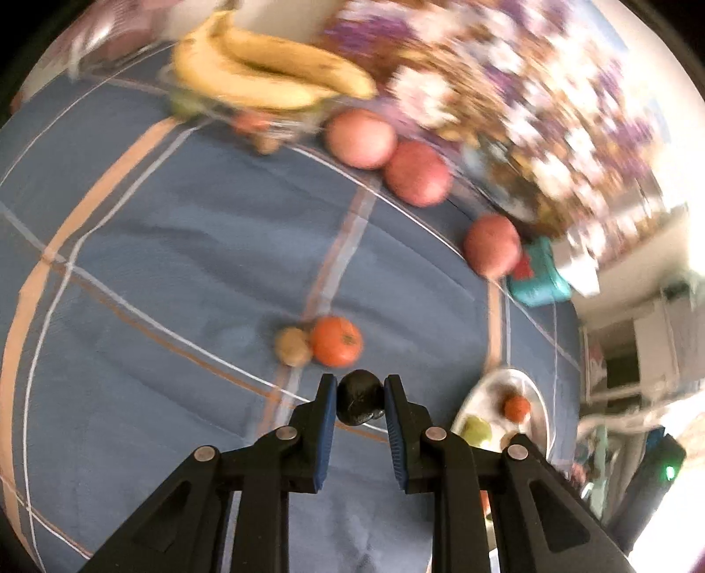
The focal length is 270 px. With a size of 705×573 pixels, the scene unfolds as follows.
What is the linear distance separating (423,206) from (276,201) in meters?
0.167

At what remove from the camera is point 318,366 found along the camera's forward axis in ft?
0.643

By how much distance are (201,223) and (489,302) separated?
325 millimetres

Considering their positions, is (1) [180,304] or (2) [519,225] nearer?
(1) [180,304]

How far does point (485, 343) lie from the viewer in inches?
11.18

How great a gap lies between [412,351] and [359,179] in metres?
0.186

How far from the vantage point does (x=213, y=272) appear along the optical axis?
174 millimetres

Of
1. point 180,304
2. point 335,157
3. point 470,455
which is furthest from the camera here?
point 335,157

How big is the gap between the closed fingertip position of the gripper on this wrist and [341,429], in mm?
82

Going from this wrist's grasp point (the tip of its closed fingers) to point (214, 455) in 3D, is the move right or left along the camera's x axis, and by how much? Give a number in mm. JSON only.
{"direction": "left", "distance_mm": 42}

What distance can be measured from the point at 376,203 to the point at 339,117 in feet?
0.337

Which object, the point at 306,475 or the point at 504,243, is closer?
the point at 306,475

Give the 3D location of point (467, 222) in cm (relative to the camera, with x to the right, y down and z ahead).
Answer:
(16.0, -12.4, 35.3)

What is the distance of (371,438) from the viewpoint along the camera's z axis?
199mm

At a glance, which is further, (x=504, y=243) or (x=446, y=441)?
(x=504, y=243)

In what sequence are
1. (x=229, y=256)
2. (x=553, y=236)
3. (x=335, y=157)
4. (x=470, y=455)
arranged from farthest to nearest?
(x=553, y=236) > (x=335, y=157) > (x=229, y=256) > (x=470, y=455)

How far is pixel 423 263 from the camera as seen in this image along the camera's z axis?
270mm

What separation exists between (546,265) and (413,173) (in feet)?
0.737

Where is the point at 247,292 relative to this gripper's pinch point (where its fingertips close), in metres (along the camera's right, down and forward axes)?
(-0.078, -0.047, 0.053)

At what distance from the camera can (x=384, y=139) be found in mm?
240

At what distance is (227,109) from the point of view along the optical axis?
0.573ft

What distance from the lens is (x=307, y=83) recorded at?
0.613 ft

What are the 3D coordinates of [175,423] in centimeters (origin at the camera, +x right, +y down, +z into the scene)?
(-11.7, 7.4, 13.5)

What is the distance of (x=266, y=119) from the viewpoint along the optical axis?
6.79 inches

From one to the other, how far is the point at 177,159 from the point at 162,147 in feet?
0.089

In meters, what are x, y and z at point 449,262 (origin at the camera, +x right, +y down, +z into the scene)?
(0.107, -0.053, 0.296)

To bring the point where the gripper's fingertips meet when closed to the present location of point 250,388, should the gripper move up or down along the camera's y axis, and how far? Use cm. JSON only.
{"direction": "down", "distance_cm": 1.9}
